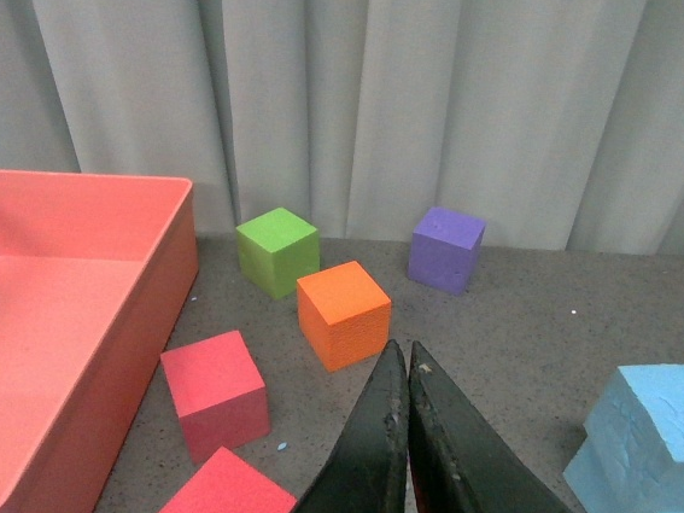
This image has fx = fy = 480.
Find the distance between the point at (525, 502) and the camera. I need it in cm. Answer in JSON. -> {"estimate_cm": 5.9}
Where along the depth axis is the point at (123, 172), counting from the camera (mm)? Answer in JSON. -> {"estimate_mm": 551}
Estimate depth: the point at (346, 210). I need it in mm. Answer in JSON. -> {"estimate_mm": 571}
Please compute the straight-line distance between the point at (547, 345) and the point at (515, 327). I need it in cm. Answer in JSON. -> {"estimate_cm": 3.4}
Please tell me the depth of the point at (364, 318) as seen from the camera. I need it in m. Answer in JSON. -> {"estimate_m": 0.396}
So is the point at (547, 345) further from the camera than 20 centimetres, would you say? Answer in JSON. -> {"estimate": true}
